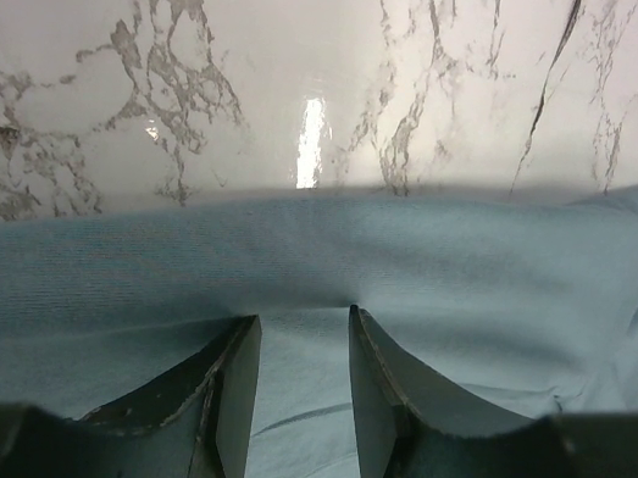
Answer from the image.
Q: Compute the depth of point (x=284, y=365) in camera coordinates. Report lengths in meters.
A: ~0.168 m
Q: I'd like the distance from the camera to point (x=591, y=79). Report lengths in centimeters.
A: ~21.0 cm
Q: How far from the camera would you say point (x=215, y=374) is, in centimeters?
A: ~9.1 cm
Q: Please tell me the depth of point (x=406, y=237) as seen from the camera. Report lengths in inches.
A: ~6.8 in
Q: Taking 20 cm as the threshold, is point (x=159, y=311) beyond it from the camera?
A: no
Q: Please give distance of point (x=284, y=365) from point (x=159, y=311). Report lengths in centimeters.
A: ~5.6 cm
